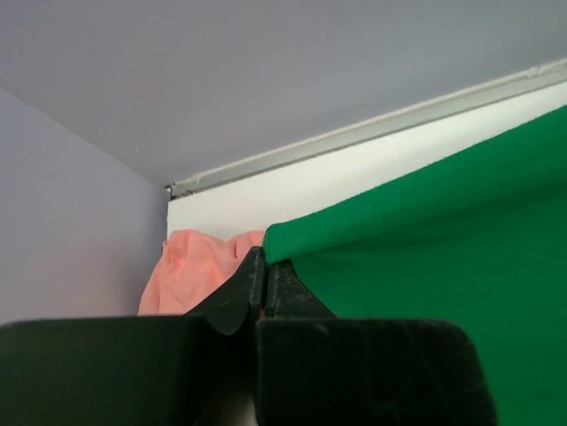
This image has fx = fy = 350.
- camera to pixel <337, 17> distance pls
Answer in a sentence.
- It's 370mm away.
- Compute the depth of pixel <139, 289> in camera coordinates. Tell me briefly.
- About 536mm from the camera.
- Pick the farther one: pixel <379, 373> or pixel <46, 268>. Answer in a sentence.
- That's pixel <46, 268>.
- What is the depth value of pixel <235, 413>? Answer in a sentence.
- I'd estimate 65mm.
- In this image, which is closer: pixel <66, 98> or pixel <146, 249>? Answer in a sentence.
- Pixel <66, 98> is nearer the lens.
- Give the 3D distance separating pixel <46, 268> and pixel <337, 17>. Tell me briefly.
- Close to 438mm.
